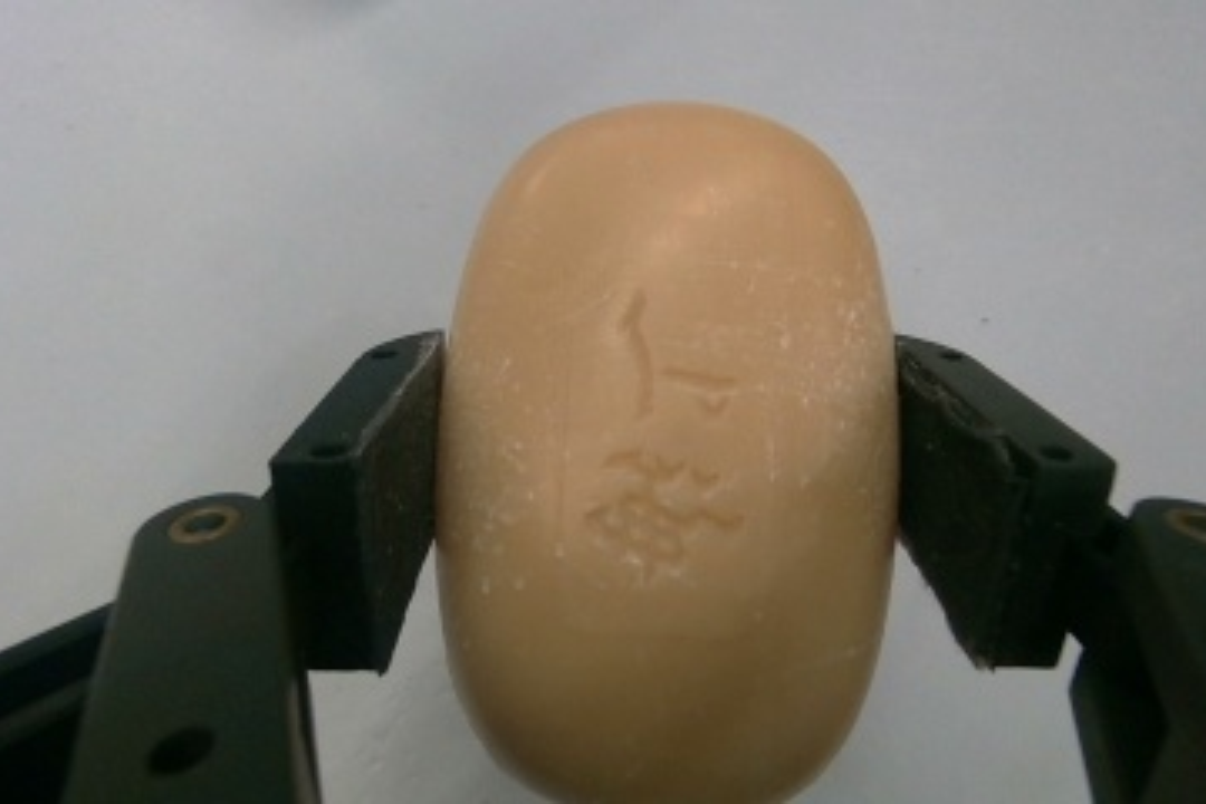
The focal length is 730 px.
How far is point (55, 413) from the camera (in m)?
0.173
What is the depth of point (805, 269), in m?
0.091
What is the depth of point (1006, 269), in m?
0.182
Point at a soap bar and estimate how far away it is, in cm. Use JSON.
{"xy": [668, 427], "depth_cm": 8.2}
